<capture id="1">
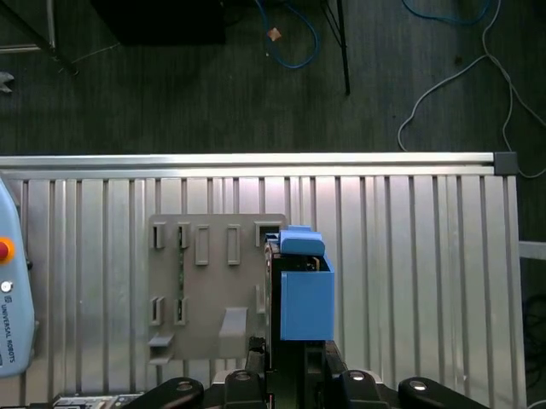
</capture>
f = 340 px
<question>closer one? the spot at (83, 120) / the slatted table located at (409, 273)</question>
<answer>The slatted table located at (409, 273).</answer>
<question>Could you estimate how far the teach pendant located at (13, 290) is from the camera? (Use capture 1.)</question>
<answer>45.6 centimetres.</answer>
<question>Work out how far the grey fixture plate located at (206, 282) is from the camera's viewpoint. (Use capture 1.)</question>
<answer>50.3 centimetres.</answer>
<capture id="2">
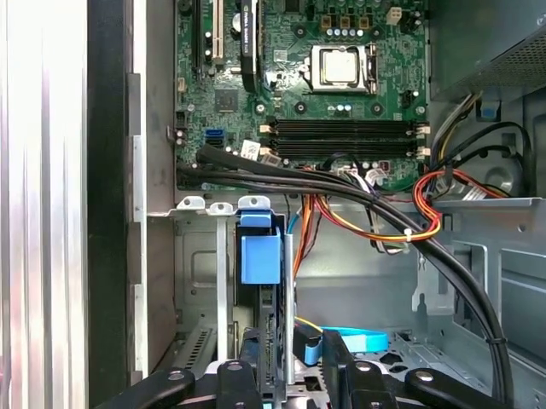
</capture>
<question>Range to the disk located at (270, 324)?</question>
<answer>19.0 centimetres.</answer>
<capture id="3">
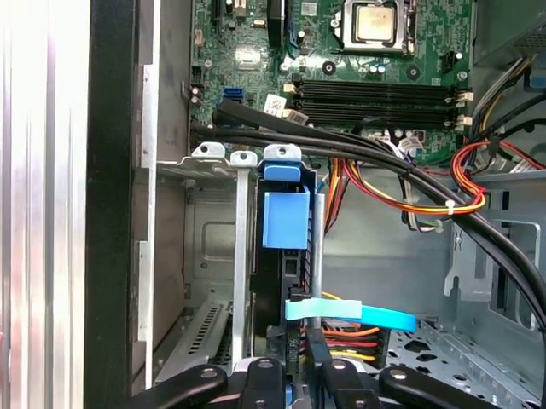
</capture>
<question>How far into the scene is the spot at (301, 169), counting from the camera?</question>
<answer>16.1 centimetres.</answer>
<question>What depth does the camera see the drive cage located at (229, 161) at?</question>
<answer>15.6 centimetres.</answer>
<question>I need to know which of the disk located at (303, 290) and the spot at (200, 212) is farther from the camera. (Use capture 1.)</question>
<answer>The spot at (200, 212).</answer>
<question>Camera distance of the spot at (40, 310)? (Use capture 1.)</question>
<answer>49.6 centimetres.</answer>
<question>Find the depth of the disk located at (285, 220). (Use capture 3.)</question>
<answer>15.7 centimetres.</answer>
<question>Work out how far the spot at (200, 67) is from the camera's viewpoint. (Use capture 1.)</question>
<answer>137.7 centimetres.</answer>
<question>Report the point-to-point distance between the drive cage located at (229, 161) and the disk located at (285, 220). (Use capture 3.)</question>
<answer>3.7 centimetres.</answer>
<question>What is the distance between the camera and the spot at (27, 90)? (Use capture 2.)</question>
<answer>33.4 centimetres.</answer>
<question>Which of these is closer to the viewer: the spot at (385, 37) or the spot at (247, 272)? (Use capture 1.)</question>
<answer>The spot at (247, 272).</answer>
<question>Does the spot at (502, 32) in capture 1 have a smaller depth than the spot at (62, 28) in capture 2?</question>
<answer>No.</answer>
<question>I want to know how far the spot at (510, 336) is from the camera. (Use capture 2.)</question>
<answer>28.2 centimetres.</answer>
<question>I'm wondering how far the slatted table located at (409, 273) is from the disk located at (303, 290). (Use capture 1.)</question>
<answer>46.3 centimetres.</answer>
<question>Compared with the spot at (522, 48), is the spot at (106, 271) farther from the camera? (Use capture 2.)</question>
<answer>No.</answer>
